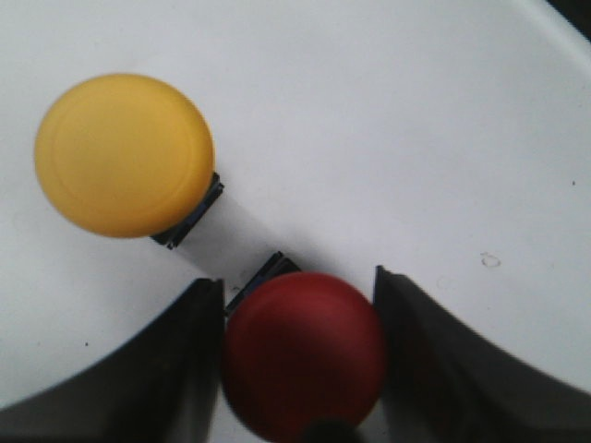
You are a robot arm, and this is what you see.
- Find the distance between the yellow button at 124,156 and the camera.
Options: 18.2 centimetres | 10.2 centimetres
- 10.2 centimetres
- Find the distance between the surface at 402,405 and the camera.
Options: 72.8 centimetres | 37.2 centimetres | 19.0 centimetres | 9.7 centimetres
- 9.7 centimetres
- Find the distance between the surface at 65,273 and the camera.
Options: 16.6 centimetres | 6.6 centimetres | 10.5 centimetres | 26.3 centimetres
- 16.6 centimetres
- Find the distance between the surface at 339,409 and the camera.
Options: 9.9 centimetres | 21.2 centimetres
- 9.9 centimetres
- Find the distance between the surface at 78,32 and the camera.
Options: 31.8 centimetres | 17.7 centimetres
- 17.7 centimetres
- Find the distance between the red button at 306,355 and the camera.
Options: 6.3 centimetres | 3.9 centimetres | 10.1 centimetres
- 10.1 centimetres
- how far away is the surface at 450,124 from the camera in this shot
Options: 13.8 centimetres | 29.2 centimetres | 42.5 centimetres | 20.1 centimetres
- 20.1 centimetres
